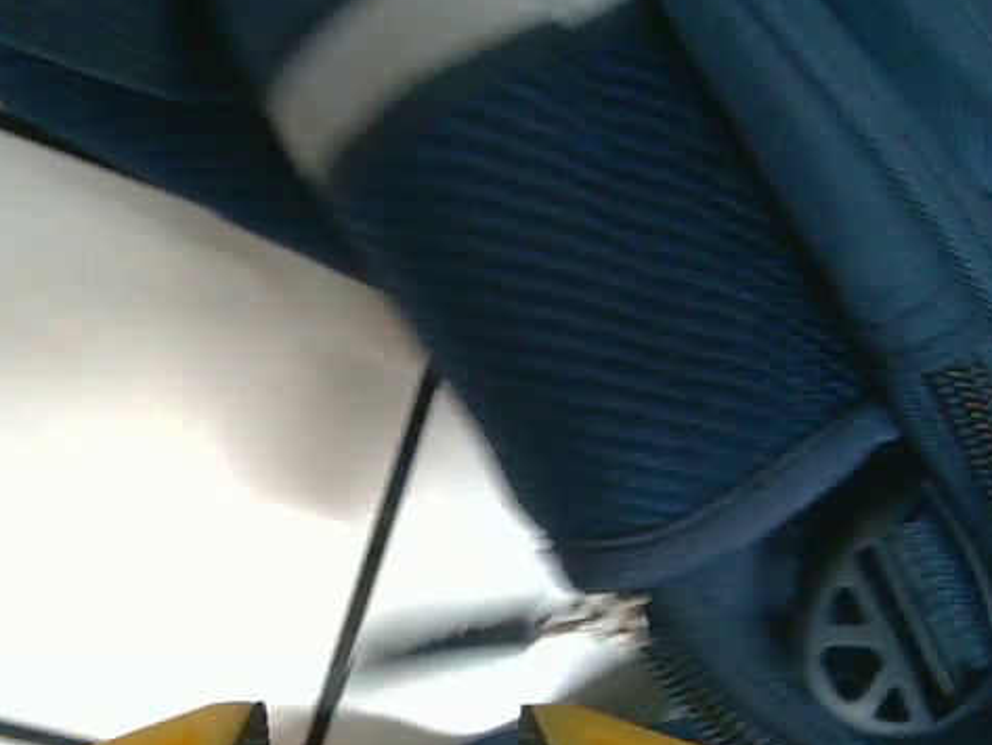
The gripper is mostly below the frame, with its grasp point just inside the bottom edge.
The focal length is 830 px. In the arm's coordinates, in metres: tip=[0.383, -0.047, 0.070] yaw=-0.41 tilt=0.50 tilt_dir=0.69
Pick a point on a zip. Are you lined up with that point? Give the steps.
Zip: pixel (735, 735)
Going straight down, the gripper lands at: (307, 620)
Error right in the picture ~ 0.058 m
Error up in the picture ~ -0.010 m
Picture right, in the arm's axes = (cos(yaw), sin(yaw)) = (cos(-0.41), sin(-0.41)) = (0.917, -0.399)
Picture up, in the arm's axes = (-sin(yaw), cos(yaw)) = (0.399, 0.917)
Move = error right * picture right + error up * picture up = 0.058 * (0.917, -0.399) + (-0.010) * (0.399, 0.917) = (0.049, -0.032) m
New position = tip + move = (0.383, -0.047) + (0.049, -0.032) = (0.432, -0.079) m
Length of the move = sqrt(0.049**2 + (-0.032)**2) = 0.059 m
Lined up (within 0.02 m)? 0.059 >= 0.02, so no
